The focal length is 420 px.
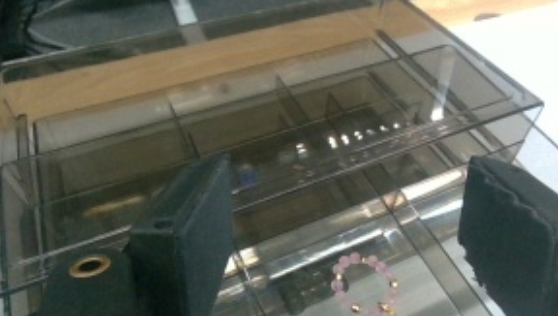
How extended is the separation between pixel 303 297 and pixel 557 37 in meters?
0.38

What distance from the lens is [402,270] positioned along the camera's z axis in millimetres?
245

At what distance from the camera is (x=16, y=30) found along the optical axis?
5.225 feet

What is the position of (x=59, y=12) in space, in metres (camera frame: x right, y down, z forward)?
(-0.839, -0.556, 1.691)

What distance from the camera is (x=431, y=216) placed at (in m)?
0.23

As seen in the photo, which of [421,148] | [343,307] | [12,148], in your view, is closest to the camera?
[421,148]

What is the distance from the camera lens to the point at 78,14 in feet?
5.53

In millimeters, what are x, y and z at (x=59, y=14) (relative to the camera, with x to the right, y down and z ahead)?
(-835, -546, 1684)

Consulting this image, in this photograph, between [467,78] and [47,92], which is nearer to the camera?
[467,78]

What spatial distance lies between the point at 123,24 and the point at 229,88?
153.6 centimetres

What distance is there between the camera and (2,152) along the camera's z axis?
19.3 centimetres

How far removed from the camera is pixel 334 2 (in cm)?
26.5

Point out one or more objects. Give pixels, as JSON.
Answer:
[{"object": "pink bead bracelet", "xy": [363, 287]}]

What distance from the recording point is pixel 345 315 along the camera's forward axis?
227 millimetres

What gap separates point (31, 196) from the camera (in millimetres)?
196

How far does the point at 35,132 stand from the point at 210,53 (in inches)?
4.23

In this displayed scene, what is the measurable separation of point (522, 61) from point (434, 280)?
0.26 metres

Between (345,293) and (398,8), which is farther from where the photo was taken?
(398,8)
